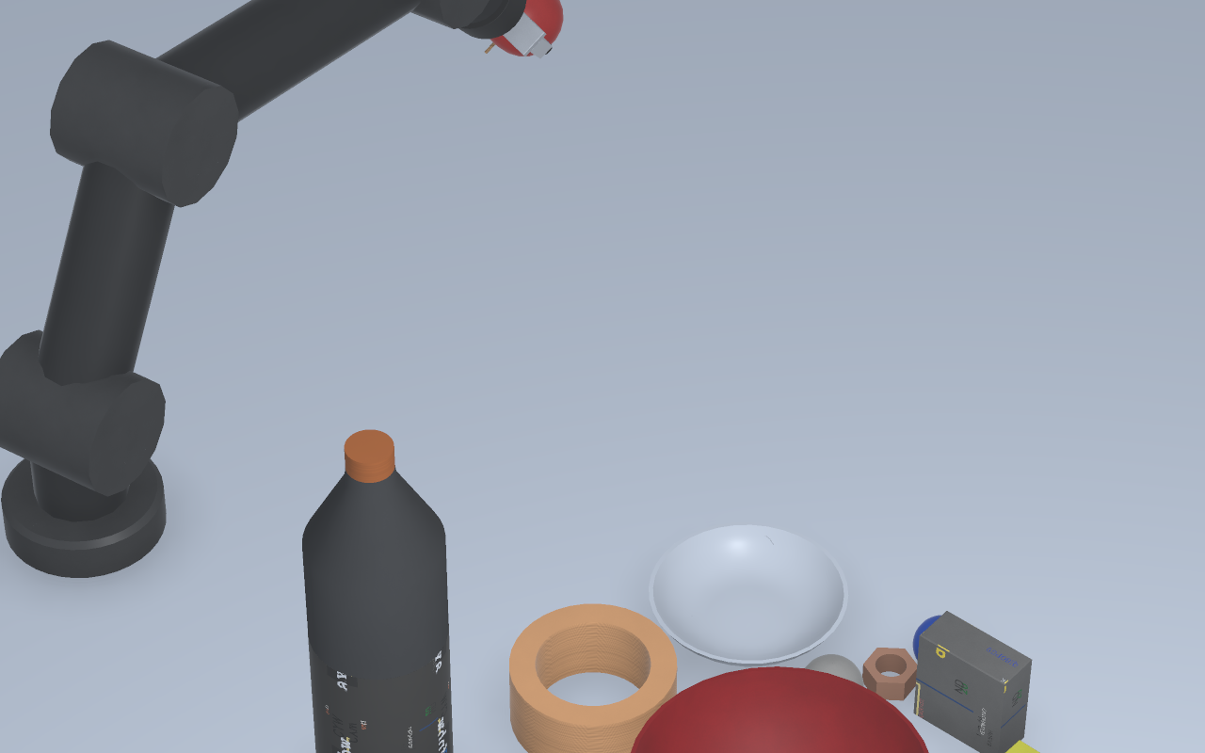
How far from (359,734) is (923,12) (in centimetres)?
97.7

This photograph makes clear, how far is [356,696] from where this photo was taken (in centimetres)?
255.6

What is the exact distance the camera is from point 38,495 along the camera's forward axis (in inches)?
111.07

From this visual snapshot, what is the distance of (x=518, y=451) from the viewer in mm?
2921

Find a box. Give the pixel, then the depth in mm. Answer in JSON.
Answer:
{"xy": [972, 685], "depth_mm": 2674}

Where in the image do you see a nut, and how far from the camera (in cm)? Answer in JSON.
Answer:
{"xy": [890, 664], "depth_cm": 275.8}

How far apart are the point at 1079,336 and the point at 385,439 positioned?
2.370 ft

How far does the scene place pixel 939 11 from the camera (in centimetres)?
330.2

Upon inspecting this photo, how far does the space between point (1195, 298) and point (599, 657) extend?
22.90 inches

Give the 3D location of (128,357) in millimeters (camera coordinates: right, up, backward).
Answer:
(-318, 13, -2765)

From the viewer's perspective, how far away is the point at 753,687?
2.681 meters

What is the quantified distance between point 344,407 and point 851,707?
19.17 inches

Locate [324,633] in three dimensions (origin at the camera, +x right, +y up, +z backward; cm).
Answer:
(-17.1, -15.8, -253.4)

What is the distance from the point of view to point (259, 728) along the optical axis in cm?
272.3

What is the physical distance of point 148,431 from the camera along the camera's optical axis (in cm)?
279.7

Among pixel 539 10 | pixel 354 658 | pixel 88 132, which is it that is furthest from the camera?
pixel 539 10

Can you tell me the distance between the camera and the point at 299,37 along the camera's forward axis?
2.804m

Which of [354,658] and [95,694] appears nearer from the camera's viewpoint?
[354,658]
